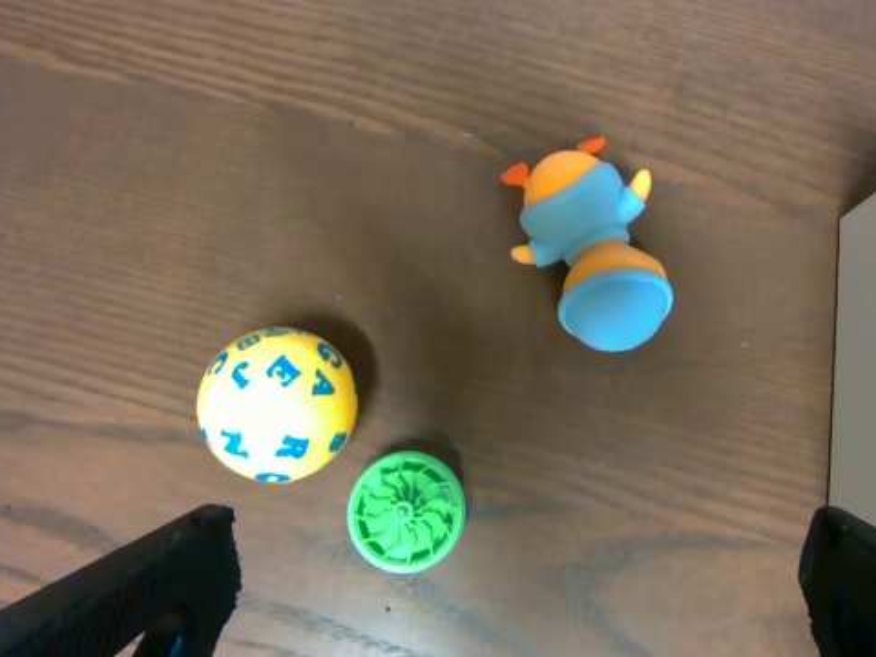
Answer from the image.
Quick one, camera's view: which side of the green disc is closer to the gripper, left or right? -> Right
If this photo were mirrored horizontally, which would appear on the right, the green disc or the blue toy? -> The green disc
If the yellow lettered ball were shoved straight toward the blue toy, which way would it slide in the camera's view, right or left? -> Right
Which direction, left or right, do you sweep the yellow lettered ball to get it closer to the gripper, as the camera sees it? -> Right
